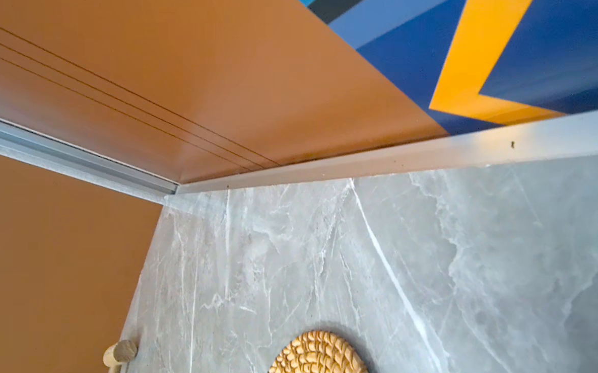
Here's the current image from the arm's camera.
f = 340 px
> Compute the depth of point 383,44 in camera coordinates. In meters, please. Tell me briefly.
The camera is 0.140 m from point 383,44.
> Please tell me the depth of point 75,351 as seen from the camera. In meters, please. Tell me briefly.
About 0.622 m from the camera.
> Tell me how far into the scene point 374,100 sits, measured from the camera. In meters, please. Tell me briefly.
0.180 m from the camera.
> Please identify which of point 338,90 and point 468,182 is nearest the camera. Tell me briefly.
Pretty sure it's point 468,182.
